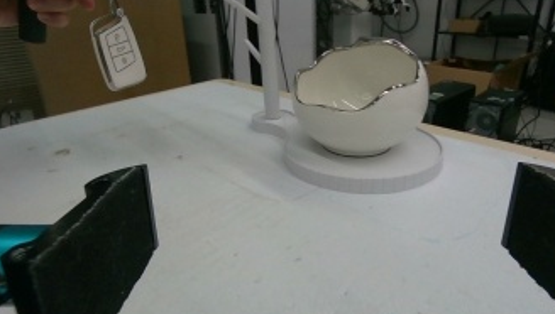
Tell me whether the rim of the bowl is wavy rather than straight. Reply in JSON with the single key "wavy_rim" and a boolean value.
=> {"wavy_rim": true}
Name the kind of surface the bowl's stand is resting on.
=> A white tabletop
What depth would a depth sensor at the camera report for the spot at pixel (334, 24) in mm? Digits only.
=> 2728
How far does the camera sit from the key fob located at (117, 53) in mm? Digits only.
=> 325
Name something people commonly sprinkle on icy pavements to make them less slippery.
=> Salt or grit
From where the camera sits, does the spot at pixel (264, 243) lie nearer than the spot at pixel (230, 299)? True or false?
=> false
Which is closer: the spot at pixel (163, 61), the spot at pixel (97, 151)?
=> spot at pixel (97, 151)
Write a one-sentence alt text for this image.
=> A hand holds a white key fob near a silver-rimmed white bowl on a round stand, seen between two black gripper jaws.
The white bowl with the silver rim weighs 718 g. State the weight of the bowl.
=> 718 g
